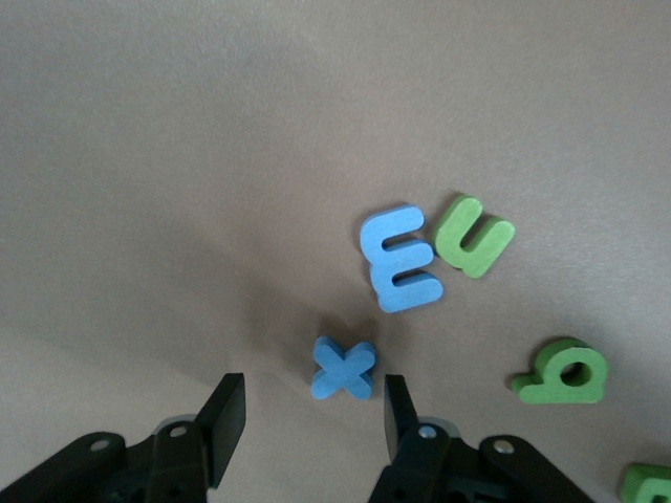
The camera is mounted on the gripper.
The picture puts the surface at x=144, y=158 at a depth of one hundred forty-eight millimetres.
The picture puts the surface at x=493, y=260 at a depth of one hundred forty-four millimetres.
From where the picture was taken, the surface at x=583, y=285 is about one hundred fifty-three millimetres away.
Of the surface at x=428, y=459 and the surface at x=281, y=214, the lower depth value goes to the surface at x=428, y=459.
